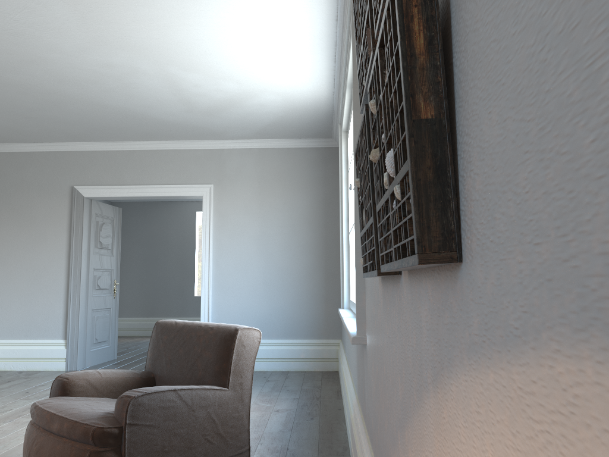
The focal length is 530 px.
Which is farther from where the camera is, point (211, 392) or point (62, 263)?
point (62, 263)

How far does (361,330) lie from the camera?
2366 mm

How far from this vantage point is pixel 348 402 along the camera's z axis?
3.38m

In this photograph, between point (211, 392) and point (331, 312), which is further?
point (331, 312)

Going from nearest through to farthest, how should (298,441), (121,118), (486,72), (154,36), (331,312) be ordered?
(486,72) < (298,441) < (154,36) < (121,118) < (331,312)

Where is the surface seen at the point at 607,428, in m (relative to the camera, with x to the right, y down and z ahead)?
(0.19, 0.13, 0.33)

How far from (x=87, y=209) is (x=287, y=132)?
8.75 ft

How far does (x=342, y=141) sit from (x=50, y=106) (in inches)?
113

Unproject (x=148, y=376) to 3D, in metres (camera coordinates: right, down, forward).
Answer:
(-0.88, 0.86, 2.99)

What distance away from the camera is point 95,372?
9.24 ft

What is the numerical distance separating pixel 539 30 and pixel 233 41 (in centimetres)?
362

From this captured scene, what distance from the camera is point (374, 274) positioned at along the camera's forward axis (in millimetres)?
1294

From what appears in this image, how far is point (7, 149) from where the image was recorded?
654 cm

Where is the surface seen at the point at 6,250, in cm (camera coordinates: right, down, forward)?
(-364, 31, 643)

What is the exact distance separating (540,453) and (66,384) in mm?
2709

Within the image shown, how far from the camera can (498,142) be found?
535 mm

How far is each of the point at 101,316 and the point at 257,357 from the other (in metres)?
2.19

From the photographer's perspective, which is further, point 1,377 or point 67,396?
point 1,377

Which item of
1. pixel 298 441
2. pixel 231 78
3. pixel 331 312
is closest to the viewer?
pixel 298 441

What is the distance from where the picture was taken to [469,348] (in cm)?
65

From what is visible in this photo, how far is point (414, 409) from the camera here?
1.06m

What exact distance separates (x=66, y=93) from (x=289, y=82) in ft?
6.76

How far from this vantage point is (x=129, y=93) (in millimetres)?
4806
